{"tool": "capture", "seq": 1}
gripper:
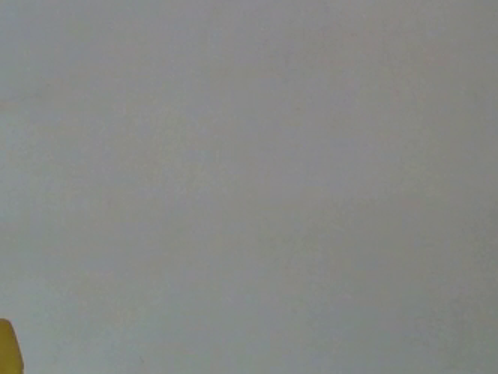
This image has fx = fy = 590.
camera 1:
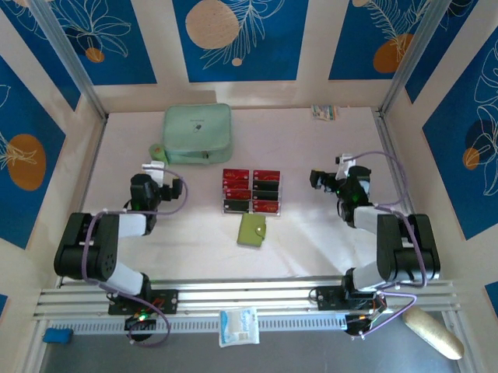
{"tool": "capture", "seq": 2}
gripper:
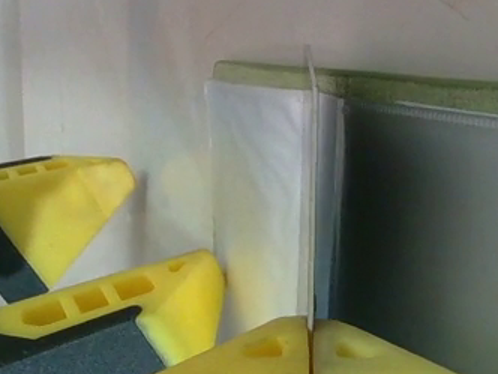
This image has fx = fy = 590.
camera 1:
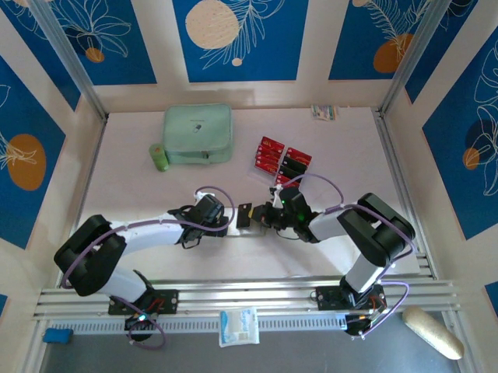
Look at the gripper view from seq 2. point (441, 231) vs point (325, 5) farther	Point (325, 5)
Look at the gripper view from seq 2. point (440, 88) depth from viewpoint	10.5 cm
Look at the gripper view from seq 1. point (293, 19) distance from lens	27.5 cm
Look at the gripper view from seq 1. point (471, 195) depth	20.1 cm
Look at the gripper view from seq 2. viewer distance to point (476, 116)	9.6 cm
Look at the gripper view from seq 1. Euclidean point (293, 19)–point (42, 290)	15.9 cm
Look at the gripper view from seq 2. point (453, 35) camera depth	10.4 cm
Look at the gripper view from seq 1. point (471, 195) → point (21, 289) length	17.1 cm
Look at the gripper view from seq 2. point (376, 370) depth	7.5 cm
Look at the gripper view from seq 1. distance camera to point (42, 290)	23.2 cm
